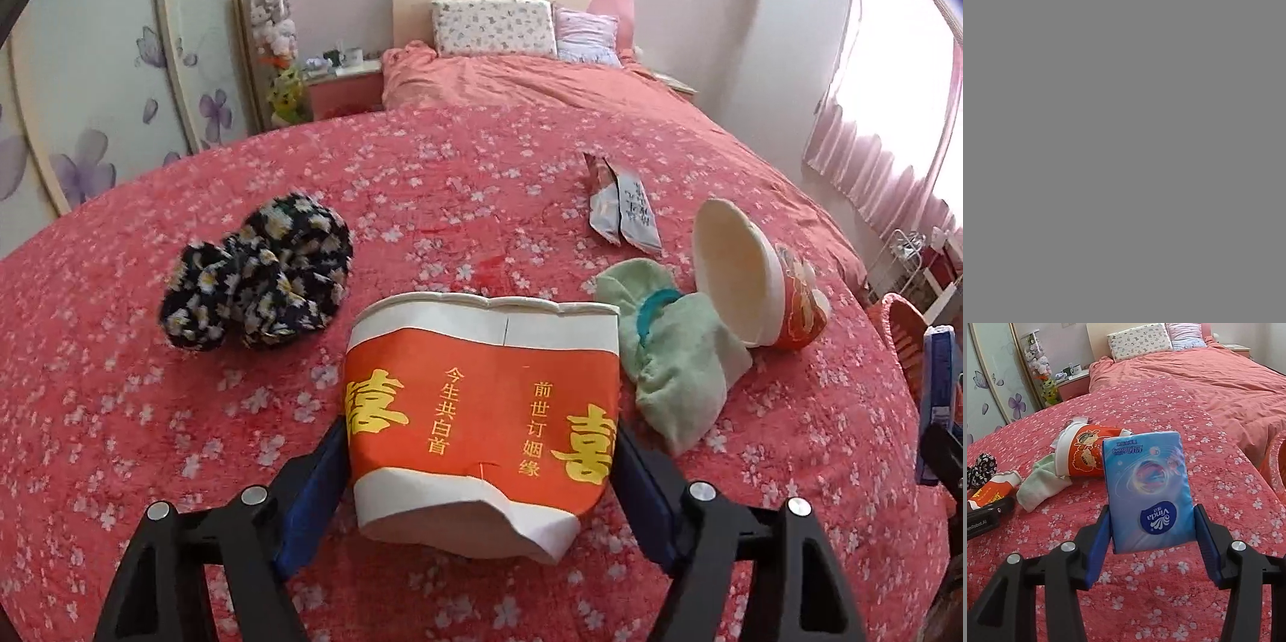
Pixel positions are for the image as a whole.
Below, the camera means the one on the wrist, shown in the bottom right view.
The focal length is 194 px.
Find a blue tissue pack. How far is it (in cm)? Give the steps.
Position in the image: (1152, 491)
Edges: (1142, 433), (1156, 549)
Size in the image = sqrt((1156 - 1142)^2 + (549 - 433)^2) = 117 px
Real size: about 7.0 cm
Depth = focal length * real size / size in the image = 194 * 7.0 / 117 = 11.6 cm
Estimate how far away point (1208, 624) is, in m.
0.097
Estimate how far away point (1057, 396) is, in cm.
201.8
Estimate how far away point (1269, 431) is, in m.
0.641
